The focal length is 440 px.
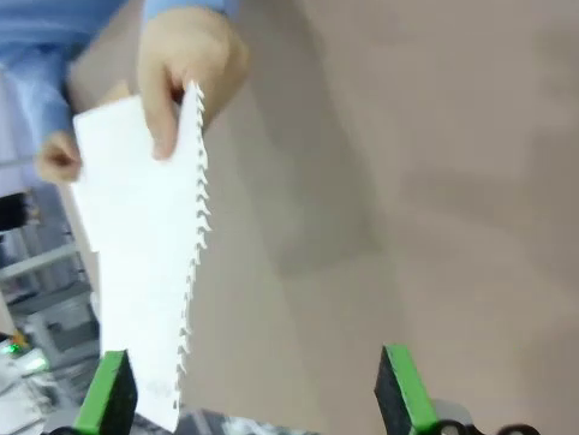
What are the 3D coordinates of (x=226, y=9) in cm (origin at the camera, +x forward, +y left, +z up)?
(28.6, 4.3, 15.0)

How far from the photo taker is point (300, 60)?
14.31 inches

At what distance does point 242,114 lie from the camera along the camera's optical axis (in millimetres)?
423

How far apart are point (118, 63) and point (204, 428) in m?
2.539

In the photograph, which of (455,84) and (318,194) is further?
(318,194)

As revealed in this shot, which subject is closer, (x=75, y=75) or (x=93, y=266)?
(x=75, y=75)

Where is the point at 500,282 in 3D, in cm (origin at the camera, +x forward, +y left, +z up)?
(30.2, -16.0, -4.8)

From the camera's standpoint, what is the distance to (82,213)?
2.385 feet

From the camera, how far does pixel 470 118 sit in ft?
0.943

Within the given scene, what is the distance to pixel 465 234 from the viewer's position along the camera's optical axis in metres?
0.312

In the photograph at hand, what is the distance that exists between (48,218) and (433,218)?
12.399 feet

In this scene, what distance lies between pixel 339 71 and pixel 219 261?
0.268m

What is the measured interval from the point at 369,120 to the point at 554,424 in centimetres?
30.0

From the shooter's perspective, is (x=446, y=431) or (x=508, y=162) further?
(x=508, y=162)

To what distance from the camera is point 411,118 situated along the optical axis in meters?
0.316

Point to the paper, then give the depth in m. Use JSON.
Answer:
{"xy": [150, 261], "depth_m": 0.290}

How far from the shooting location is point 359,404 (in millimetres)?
427

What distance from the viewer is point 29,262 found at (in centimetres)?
217.3
